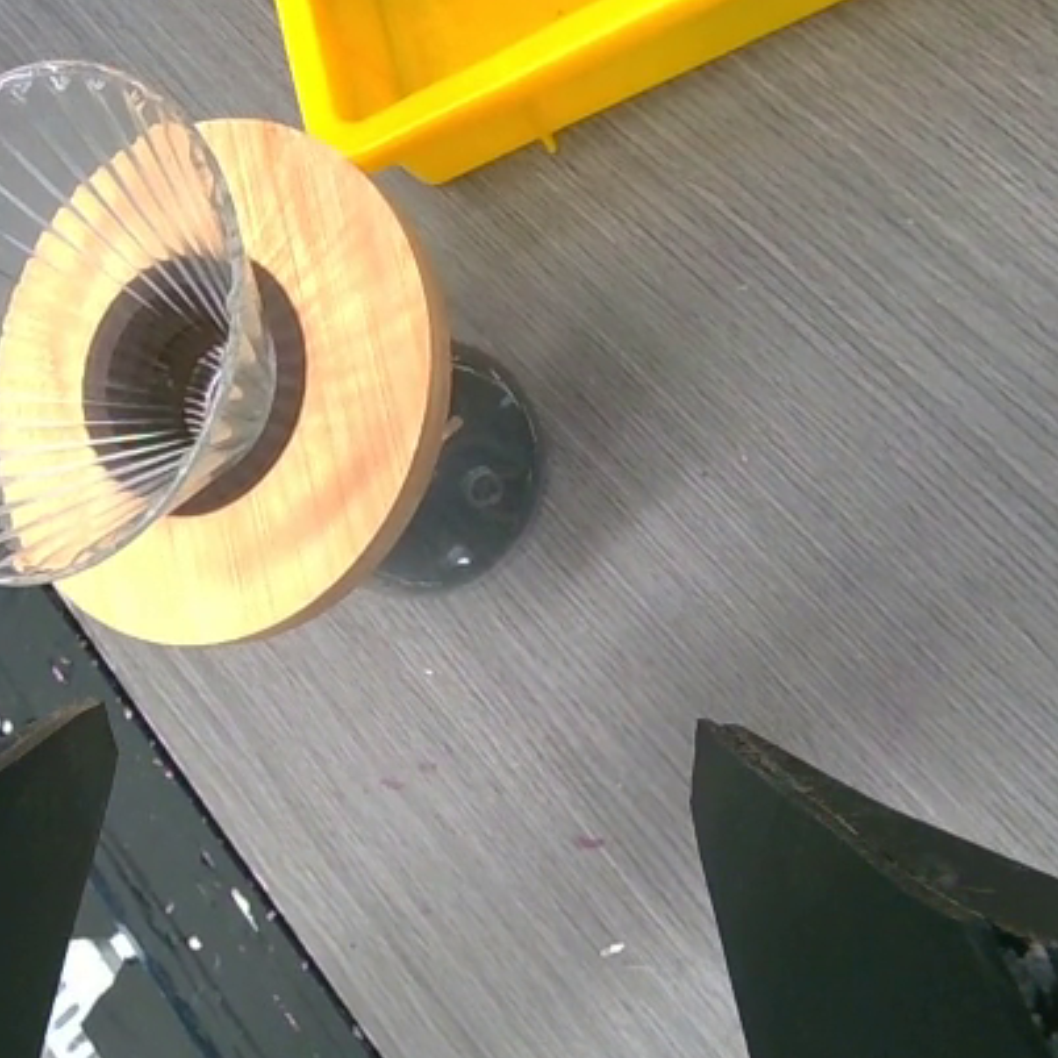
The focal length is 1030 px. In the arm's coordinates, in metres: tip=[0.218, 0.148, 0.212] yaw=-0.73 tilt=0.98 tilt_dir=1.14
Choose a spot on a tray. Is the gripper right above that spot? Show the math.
Tray: at (490, 93)
Spot straight below the gripper: (654, 699)
Offset right in the picture ≈ -0.033 m
Offset up in the picture ≈ 0.172 m
Picture right, in the arm's axes = (cos(yaw), sin(yaw)) = (cos(-0.73), sin(-0.73)) = (0.745, -0.667)
Picture up, in the arm's axes = (-sin(yaw), cos(yaw)) = (0.667, 0.745)
Move = offset right * picture right + offset up * picture up = -0.033 * (0.745, -0.667) + 0.172 * (0.667, 0.745) = (0.090, 0.150) m
New position = tip + move = (0.218, 0.148) + (0.090, 0.150) = (0.308, 0.298) m
Length of the move = sqrt(0.090^2 + 0.150^2) = 0.175 m
Lined up (within 0.02 m)? 0.175 >= 0.02, so no
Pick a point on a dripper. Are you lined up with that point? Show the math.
Dripper: at (56, 319)
Spot straight below the gripper: (654, 699)
Offset right in the picture ≈ -0.113 m
Offset up in the picture ≈ 0.092 m
Picture right, in the arm's axes = (cos(yaw), sin(yaw)) = (cos(-0.73), sin(-0.73)) = (0.745, -0.667)
Picture up, in the arm's axes = (-sin(yaw), cos(yaw)) = (0.667, 0.745)
Move = offset right * picture right + offset up * picture up = -0.113 * (0.745, -0.667) + 0.092 * (0.667, 0.745) = (-0.023, 0.144) m
New position = tip + move = (0.218, 0.148) + (-0.023, 0.144) = (0.195, 0.292) m
Length of the move = sqrt((-0.023)^2 + 0.144^2) = 0.146 m
Lined up (within 0.02 m)? 0.146 >= 0.02, so no
